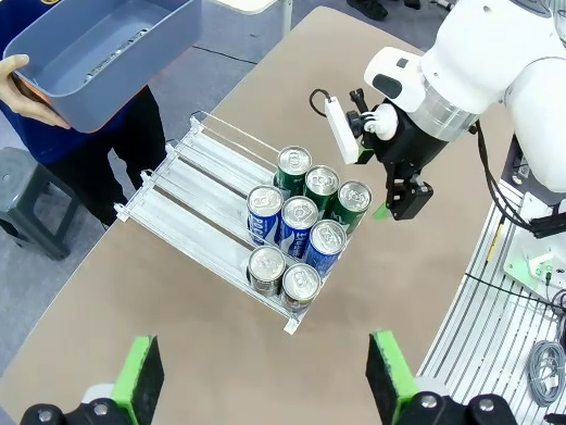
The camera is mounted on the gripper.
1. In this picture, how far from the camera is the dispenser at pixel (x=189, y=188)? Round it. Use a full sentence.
Looking through the camera, the dispenser at pixel (x=189, y=188) is about 28 inches away.
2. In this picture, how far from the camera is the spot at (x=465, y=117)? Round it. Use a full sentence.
Looking through the camera, the spot at (x=465, y=117) is about 14 inches away.
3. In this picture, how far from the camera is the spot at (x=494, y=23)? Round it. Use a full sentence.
Looking through the camera, the spot at (x=494, y=23) is about 11 inches away.
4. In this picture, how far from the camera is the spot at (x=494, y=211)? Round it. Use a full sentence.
Looking through the camera, the spot at (x=494, y=211) is about 35 inches away.
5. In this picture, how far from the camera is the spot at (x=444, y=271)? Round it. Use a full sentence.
Looking through the camera, the spot at (x=444, y=271) is about 27 inches away.
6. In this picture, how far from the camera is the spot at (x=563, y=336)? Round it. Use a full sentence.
Looking through the camera, the spot at (x=563, y=336) is about 29 inches away.
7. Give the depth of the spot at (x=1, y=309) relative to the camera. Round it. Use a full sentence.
From where the picture was taken, the spot at (x=1, y=309) is about 55 inches away.
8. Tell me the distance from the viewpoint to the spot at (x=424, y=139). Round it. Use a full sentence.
The camera's distance to the spot at (x=424, y=139) comes out to 16 inches.
